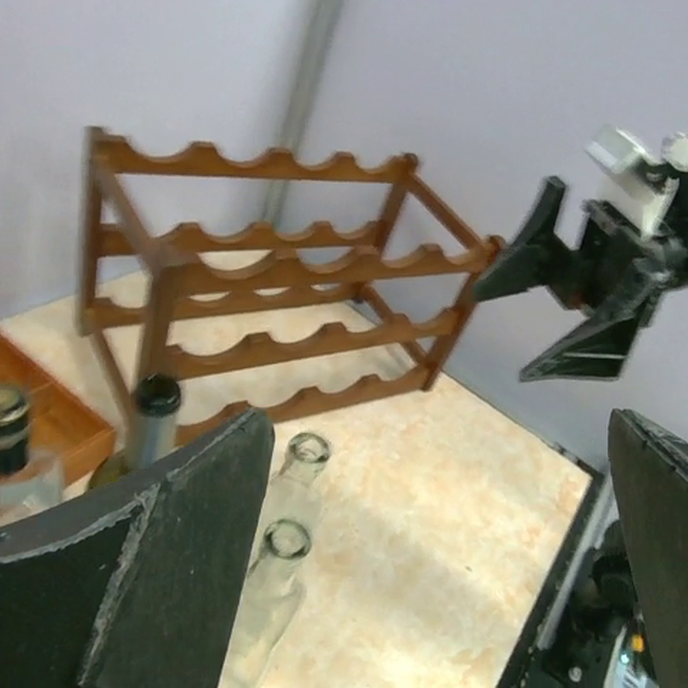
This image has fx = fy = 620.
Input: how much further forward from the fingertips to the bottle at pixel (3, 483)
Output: About 0.097 m.
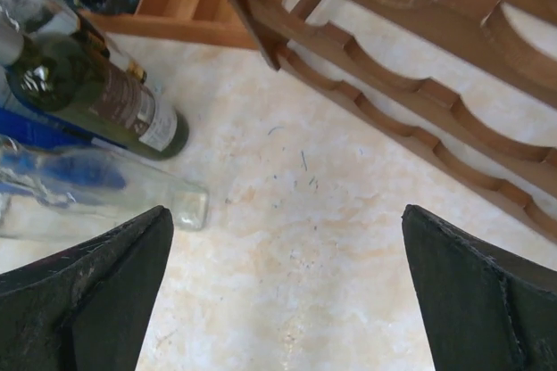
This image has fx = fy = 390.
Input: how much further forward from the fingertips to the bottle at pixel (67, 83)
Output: About 0.175 m.
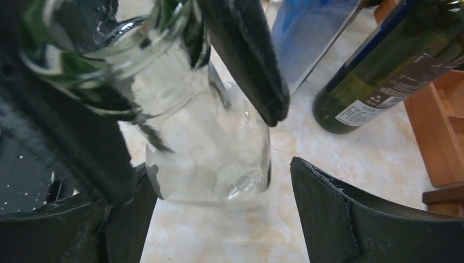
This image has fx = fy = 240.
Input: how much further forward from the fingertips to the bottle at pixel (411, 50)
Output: About 0.101 m.
